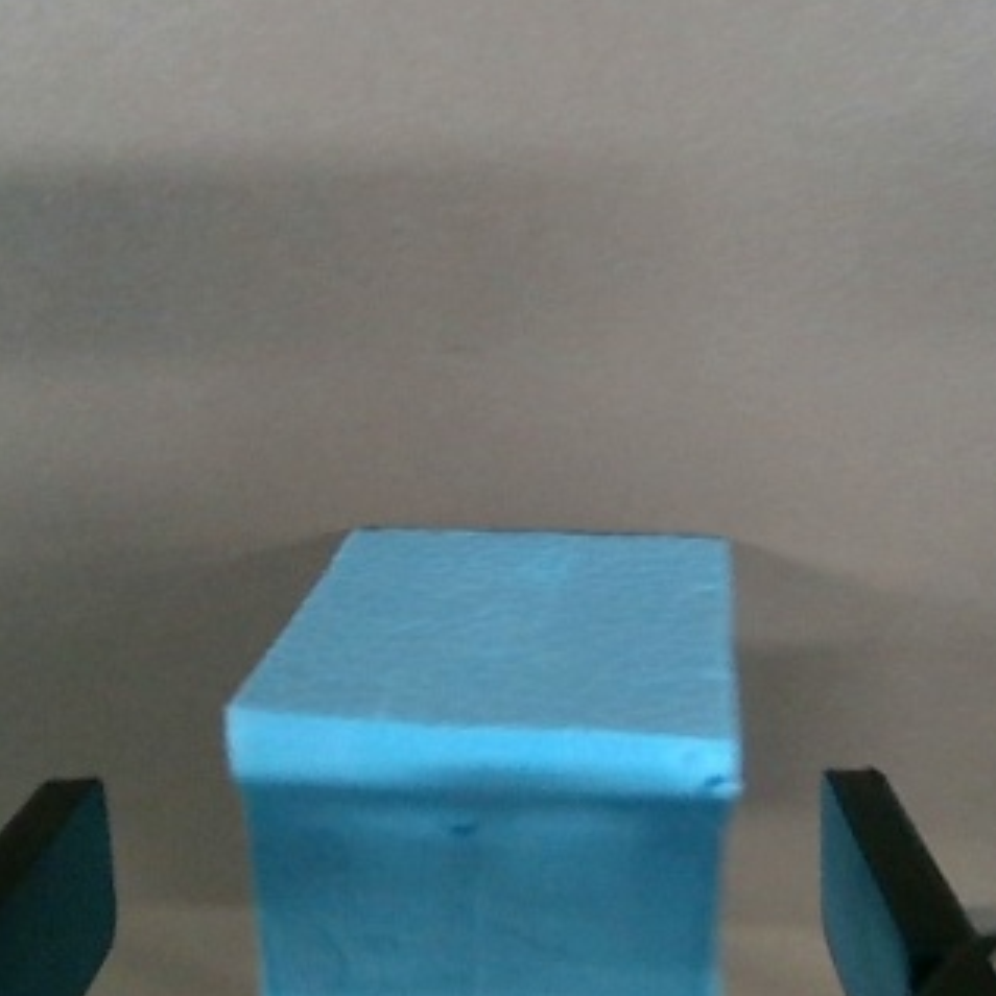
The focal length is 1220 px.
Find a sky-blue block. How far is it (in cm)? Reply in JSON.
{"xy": [490, 753], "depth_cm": 12.6}
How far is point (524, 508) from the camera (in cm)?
18.8
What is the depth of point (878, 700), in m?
0.190
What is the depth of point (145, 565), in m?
0.196
